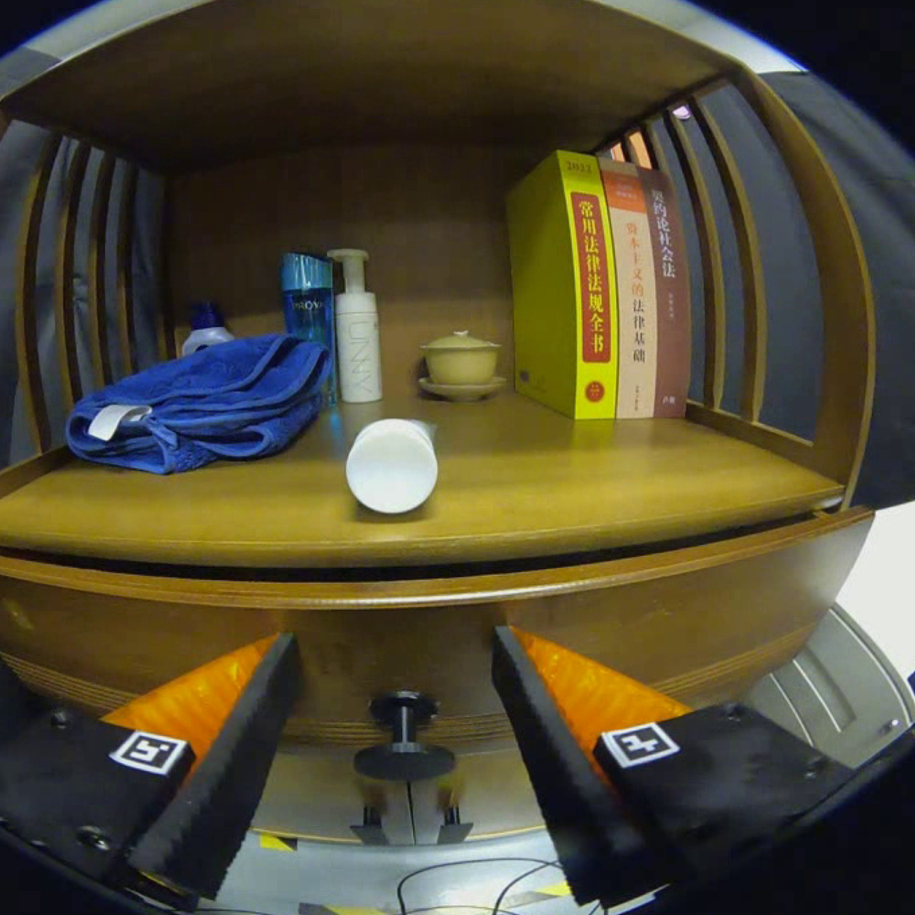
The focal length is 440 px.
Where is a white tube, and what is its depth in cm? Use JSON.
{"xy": [393, 464], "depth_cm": 18.1}
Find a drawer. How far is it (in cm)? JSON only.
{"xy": [400, 625], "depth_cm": 13.4}
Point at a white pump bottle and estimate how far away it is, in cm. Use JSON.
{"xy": [355, 327], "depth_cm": 44.4}
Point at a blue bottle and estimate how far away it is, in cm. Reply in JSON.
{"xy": [306, 307], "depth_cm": 41.6}
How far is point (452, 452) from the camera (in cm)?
27.3
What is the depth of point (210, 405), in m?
0.263
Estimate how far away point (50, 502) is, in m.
0.214
